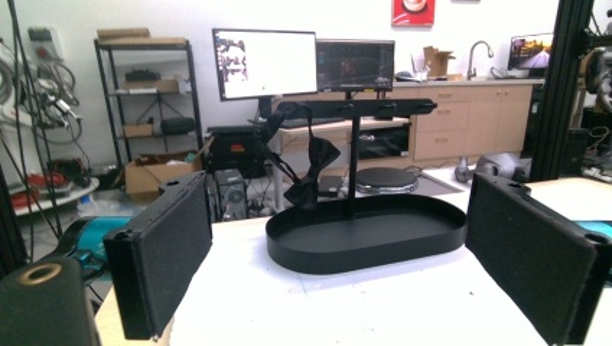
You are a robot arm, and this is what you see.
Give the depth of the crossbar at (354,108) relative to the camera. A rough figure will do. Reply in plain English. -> From the viewpoint of this photo, the crossbar at (354,108) is 18 inches away.
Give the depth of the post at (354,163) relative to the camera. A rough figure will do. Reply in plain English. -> From the viewpoint of this photo, the post at (354,163) is 20 inches away.
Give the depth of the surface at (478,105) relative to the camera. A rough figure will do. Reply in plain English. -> From the viewpoint of this photo, the surface at (478,105) is 122 inches away.
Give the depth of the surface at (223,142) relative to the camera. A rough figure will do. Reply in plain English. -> From the viewpoint of this photo, the surface at (223,142) is 109 inches away.
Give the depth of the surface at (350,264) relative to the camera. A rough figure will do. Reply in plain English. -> From the viewpoint of this photo, the surface at (350,264) is 15 inches away.
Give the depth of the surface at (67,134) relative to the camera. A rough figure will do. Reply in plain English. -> From the viewpoint of this photo, the surface at (67,134) is 106 inches away.
